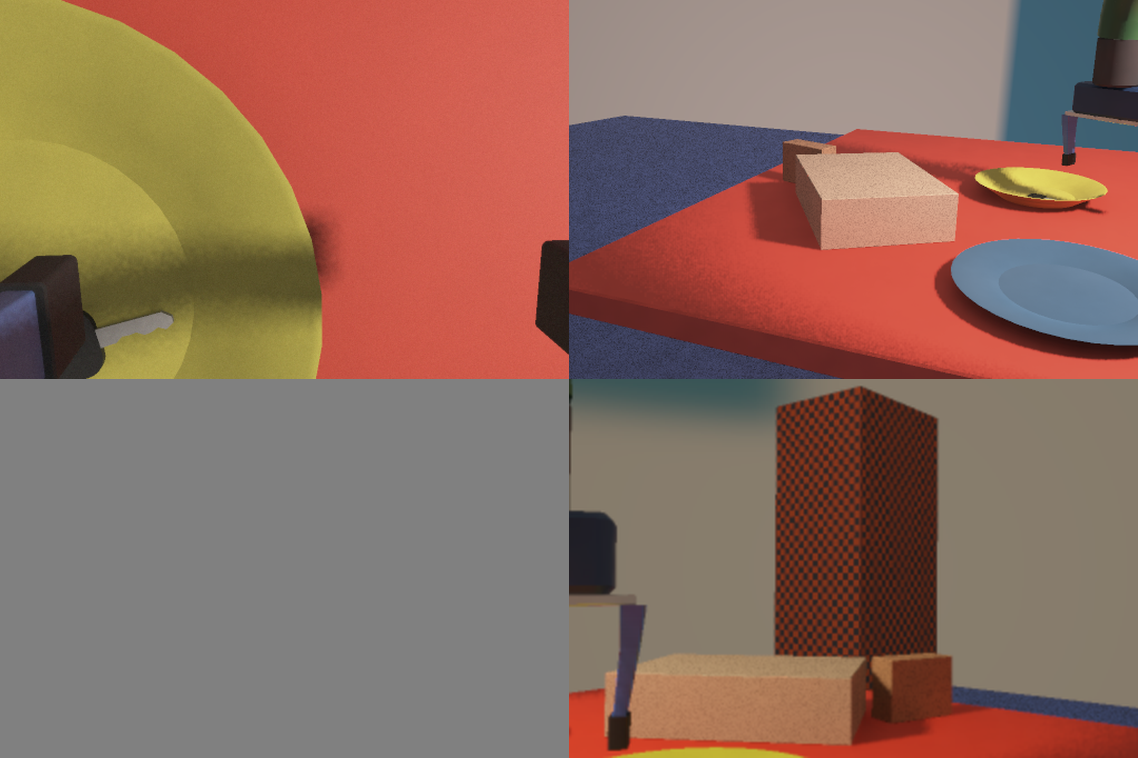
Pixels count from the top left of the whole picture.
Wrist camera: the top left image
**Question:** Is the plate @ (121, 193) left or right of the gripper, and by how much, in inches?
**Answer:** 2 in left, approximately.

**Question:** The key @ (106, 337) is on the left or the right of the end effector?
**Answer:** From what I can see, left.

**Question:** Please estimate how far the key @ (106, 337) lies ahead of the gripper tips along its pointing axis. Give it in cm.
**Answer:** About 5 cm.

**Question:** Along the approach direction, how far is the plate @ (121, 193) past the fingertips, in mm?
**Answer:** 54 mm ahead.

